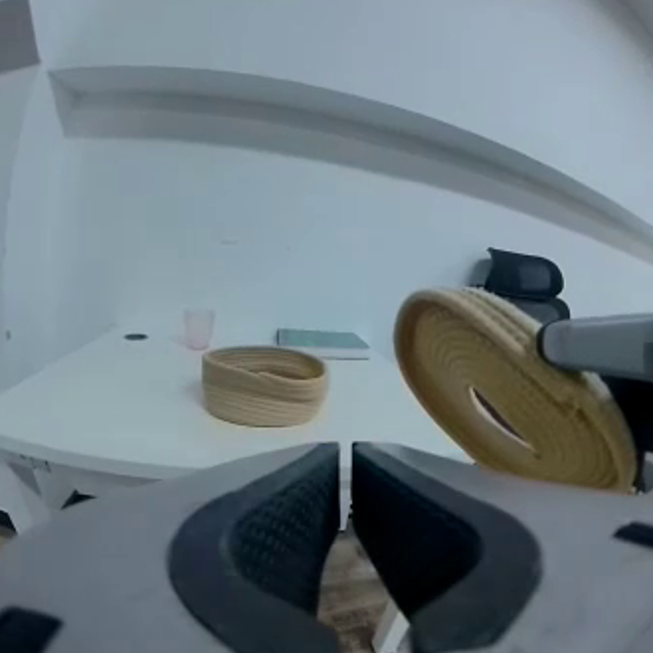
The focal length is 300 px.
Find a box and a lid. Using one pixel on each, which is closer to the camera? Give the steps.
Box: pixel (262, 384), depth ≈ 41.5 cm
Lid: pixel (505, 388), depth ≈ 18.7 cm
Depths: 18.7 < 41.5
Closer: lid
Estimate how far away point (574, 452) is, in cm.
15.1
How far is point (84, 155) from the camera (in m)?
0.696
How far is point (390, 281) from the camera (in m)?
0.981
